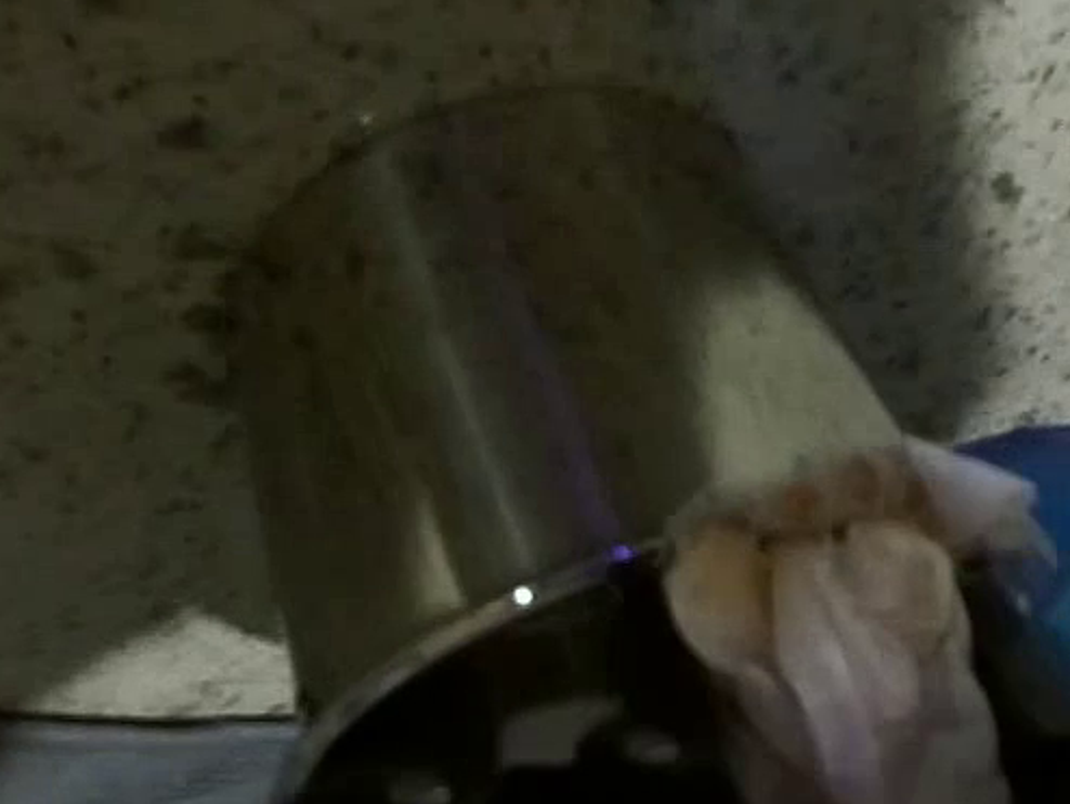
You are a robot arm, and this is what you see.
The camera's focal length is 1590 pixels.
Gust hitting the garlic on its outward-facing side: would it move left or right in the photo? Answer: left
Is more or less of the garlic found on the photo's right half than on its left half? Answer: more
